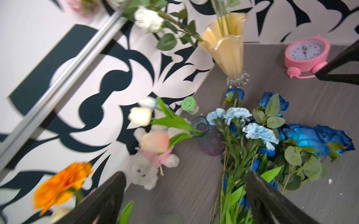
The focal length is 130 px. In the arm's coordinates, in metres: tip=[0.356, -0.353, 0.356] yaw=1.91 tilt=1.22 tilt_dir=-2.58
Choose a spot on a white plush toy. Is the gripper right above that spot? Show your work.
White plush toy: pixel (143, 170)
Spot straight below the gripper: (252, 205)
Gap right in the image ~ -0.321 m
Gap up in the image ~ 0.105 m
Image right, in the arm's axes = (cos(yaw), sin(yaw)) = (cos(1.91), sin(1.91)) = (-0.333, 0.943)
Image up, in the arm's axes = (-sin(yaw), cos(yaw)) = (-0.943, -0.333)
Move = gap right * image right + gap up * image up = -0.321 * (-0.333, 0.943) + 0.105 * (-0.943, -0.333) = (0.008, -0.338) m
Goal = tip + move = (0.356, -0.353) + (0.008, -0.338) = (0.364, -0.691) m
Distance to move = sqrt(0.008**2 + (-0.338)**2) = 0.338 m
Lined up (within 0.02 m)? 0.338 >= 0.02, so no
